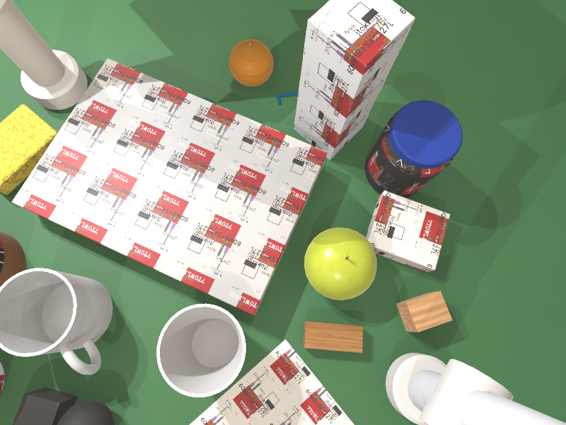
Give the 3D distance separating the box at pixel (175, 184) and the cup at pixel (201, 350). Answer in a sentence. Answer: It comes to 20 centimetres.
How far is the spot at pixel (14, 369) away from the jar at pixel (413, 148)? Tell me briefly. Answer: Close to 51 centimetres.
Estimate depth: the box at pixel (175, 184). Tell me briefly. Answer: About 46 centimetres from the camera.
